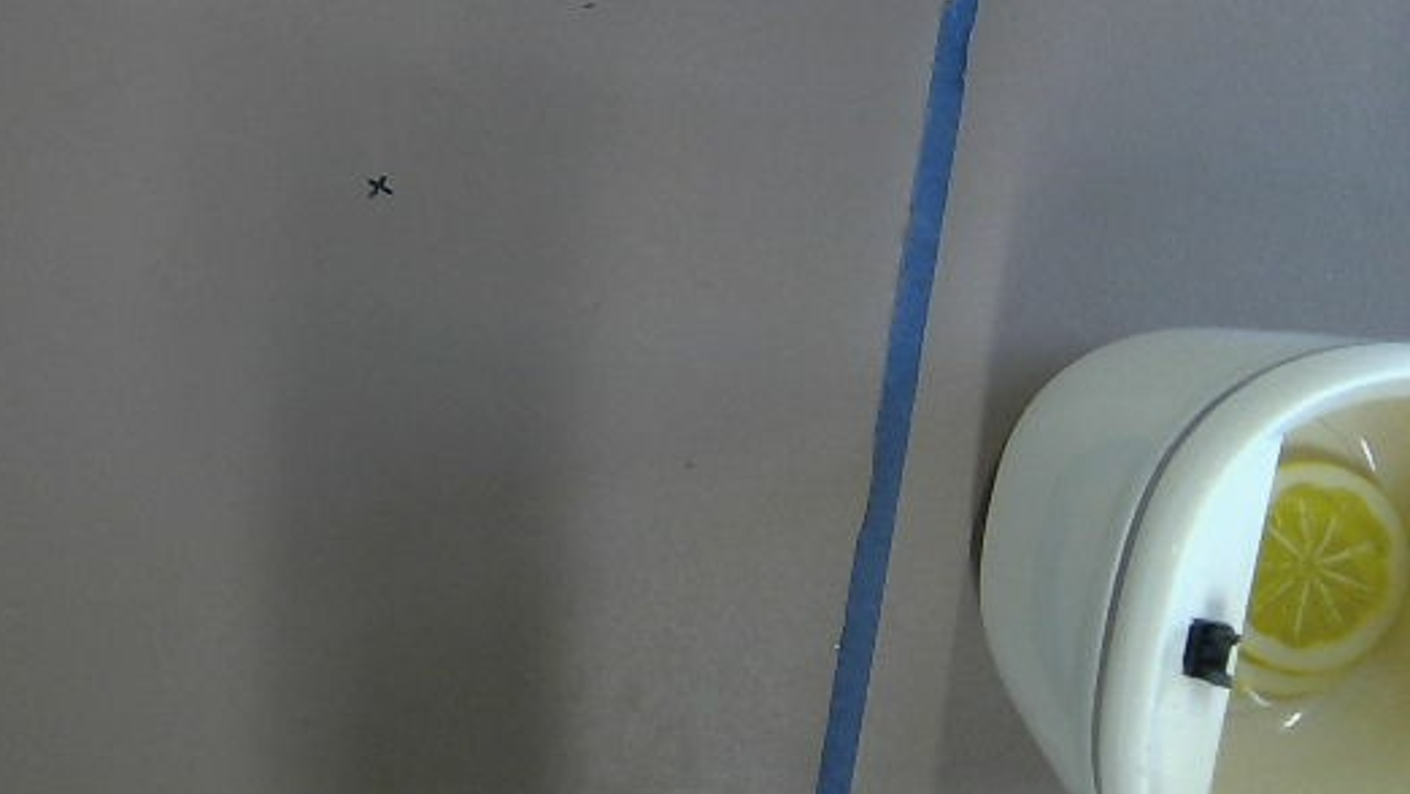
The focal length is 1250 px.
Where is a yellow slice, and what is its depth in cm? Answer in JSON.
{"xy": [1330, 576], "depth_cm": 35.8}
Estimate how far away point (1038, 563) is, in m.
0.309
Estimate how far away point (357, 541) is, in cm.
39.4
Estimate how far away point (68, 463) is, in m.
0.402
